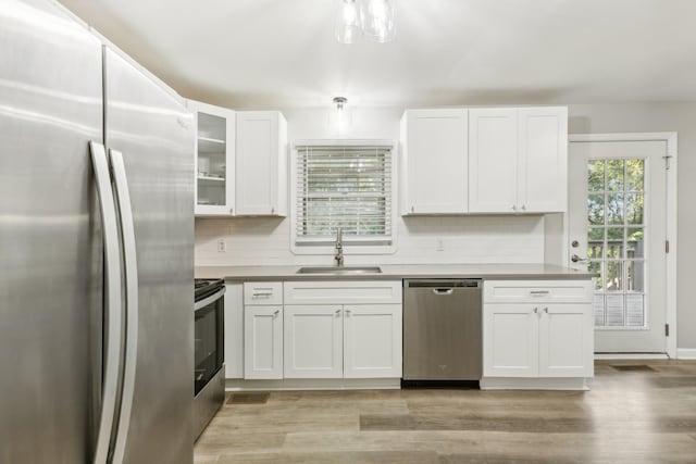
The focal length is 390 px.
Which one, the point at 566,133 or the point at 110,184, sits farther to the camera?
the point at 566,133

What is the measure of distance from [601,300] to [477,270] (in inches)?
58.5

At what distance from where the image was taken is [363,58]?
2666mm

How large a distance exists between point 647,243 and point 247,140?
3749 millimetres

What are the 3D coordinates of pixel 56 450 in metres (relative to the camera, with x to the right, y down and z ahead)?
(-0.50, 0.37, 0.66)

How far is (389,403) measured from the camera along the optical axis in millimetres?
2656

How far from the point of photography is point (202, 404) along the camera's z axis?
2305 mm

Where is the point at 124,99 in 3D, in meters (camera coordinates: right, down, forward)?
(-0.50, -0.30, 0.86)

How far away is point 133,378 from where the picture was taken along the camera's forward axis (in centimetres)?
81

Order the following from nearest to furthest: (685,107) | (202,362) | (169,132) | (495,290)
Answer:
(169,132)
(202,362)
(495,290)
(685,107)

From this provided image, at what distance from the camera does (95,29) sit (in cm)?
229

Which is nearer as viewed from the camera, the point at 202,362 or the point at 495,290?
the point at 202,362

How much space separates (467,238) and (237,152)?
86.0 inches

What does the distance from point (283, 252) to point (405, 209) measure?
119 centimetres

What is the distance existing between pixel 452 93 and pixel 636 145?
1807 mm

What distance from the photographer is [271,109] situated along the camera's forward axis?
3.66 m

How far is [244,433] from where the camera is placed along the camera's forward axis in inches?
90.8

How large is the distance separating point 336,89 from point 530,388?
9.20ft

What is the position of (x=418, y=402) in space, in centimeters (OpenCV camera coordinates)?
(49, 118, 267)

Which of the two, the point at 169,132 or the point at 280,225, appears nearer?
the point at 169,132

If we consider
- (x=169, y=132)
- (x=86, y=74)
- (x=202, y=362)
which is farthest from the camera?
(x=202, y=362)

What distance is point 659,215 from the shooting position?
357 centimetres

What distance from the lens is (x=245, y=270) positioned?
3.26m
